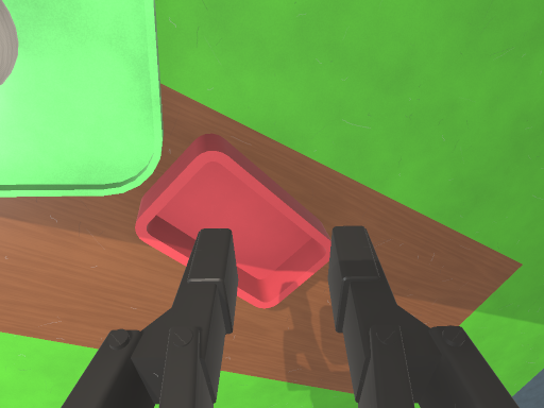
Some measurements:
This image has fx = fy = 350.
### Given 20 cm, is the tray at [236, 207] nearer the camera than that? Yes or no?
no

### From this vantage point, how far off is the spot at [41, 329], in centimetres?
27.0 cm

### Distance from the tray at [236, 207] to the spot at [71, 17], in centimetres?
13.8 cm

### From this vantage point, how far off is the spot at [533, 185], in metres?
0.292 m

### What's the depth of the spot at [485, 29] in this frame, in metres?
0.217 m

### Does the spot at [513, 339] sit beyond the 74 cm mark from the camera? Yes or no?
no

